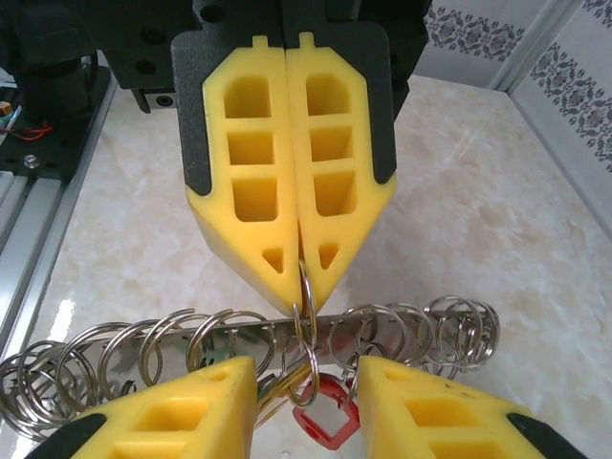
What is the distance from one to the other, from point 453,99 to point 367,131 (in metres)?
0.70

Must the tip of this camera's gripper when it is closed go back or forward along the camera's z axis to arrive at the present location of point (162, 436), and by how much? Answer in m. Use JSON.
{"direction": "back", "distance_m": 0.035}

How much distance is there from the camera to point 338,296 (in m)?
0.38

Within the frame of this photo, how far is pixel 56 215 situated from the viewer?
36.0 centimetres

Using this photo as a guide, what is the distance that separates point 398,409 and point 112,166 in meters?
0.42

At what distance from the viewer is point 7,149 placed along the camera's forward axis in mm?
378

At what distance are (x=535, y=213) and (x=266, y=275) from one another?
575 mm

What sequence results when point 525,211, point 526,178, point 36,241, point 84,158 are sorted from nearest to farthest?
point 36,241 → point 84,158 → point 525,211 → point 526,178

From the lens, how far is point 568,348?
0.41m

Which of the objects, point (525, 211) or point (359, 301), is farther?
point (525, 211)

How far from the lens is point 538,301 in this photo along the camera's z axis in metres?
0.44

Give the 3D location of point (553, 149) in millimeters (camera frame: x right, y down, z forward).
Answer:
(454, -154, 684)

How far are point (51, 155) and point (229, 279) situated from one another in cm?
23.0

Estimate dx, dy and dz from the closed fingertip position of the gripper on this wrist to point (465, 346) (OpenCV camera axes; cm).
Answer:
(5.1, 0.2, 2.9)

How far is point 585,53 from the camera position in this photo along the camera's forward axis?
658 millimetres

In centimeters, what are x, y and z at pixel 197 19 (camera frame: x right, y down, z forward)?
(-2.6, -5.2, 9.0)

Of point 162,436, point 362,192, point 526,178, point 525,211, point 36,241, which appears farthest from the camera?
point 526,178

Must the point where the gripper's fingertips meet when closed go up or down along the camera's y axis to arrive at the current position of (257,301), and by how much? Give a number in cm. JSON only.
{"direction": "down", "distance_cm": 2.9}

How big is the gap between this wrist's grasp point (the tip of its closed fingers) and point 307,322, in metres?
0.01

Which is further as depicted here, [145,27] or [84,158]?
[84,158]

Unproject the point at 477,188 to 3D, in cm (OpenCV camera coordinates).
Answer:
(25.1, -6.5, 54.8)

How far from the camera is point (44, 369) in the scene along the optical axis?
10.8 centimetres

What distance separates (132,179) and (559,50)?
0.79 meters

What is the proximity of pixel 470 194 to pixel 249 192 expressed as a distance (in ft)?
1.68

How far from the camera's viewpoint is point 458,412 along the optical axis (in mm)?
69

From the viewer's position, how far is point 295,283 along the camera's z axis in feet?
0.29

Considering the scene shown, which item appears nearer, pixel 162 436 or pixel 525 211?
pixel 162 436
